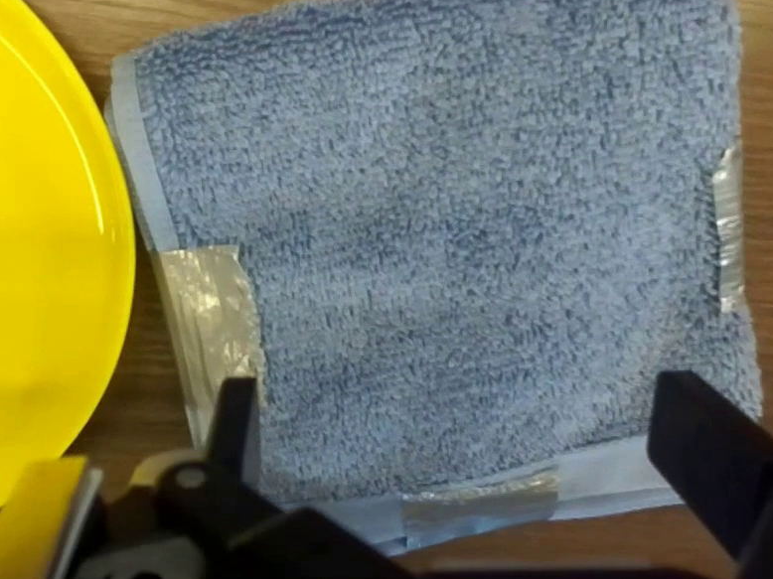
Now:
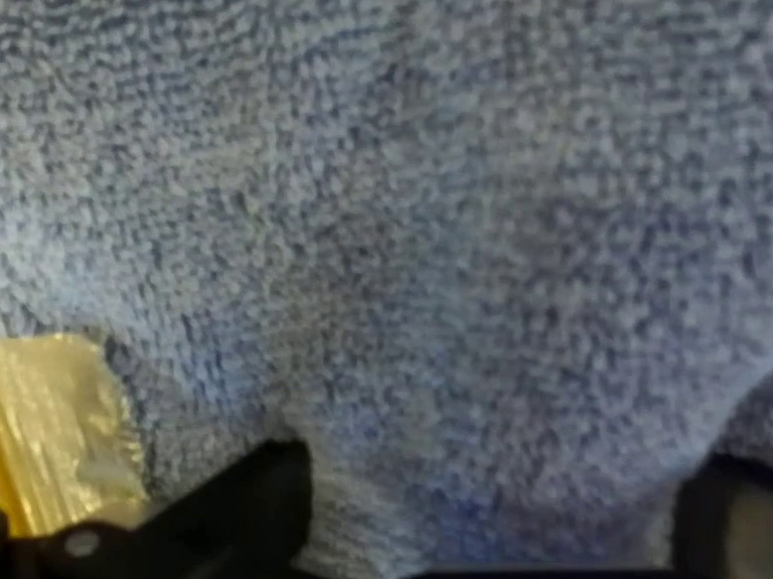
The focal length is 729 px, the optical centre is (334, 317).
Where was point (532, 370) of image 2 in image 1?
moved
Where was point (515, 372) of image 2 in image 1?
moved
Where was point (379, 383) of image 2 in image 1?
moved
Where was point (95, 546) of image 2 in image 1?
on the gripper
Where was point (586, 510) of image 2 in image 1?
on the gripper
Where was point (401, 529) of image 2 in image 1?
on the gripper
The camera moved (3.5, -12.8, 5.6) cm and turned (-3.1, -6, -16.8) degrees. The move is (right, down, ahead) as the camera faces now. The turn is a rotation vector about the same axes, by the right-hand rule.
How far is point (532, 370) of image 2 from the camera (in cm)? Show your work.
In image 1: it moved, so can't triangulate
Depth by eye ≈ 11.4 cm
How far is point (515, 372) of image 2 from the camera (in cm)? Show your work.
In image 1: it moved, so can't triangulate
Depth by eye ≈ 11.5 cm
